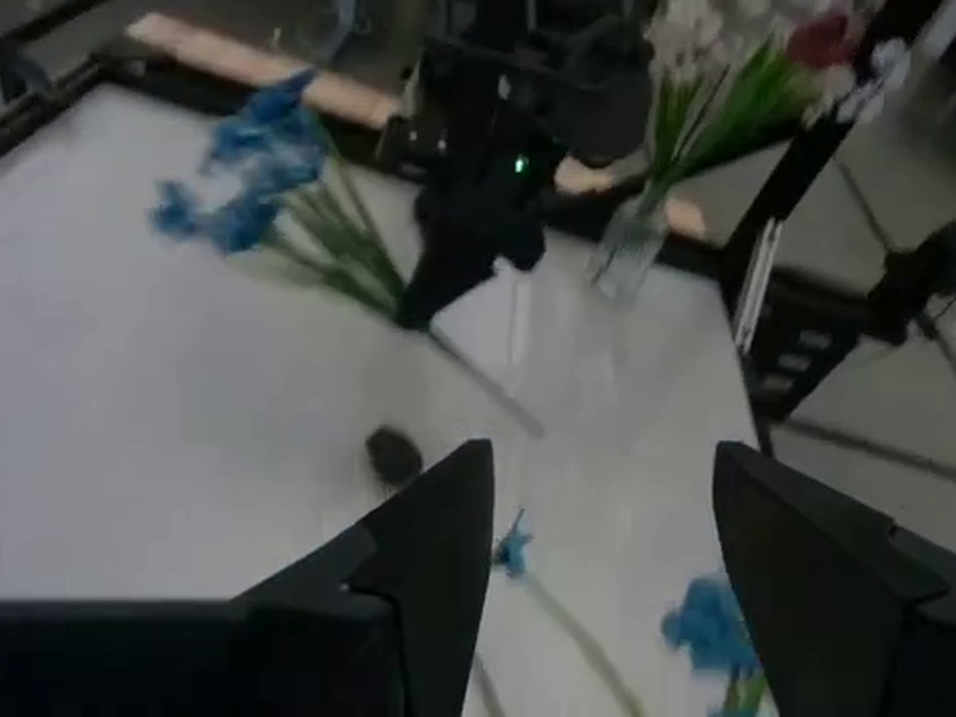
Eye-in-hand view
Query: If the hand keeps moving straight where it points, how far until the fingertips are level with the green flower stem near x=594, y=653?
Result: About 250 millimeters
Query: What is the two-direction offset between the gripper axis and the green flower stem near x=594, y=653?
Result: 18 millimeters to the right, 281 millimeters down
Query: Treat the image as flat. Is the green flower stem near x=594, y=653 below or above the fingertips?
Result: Below
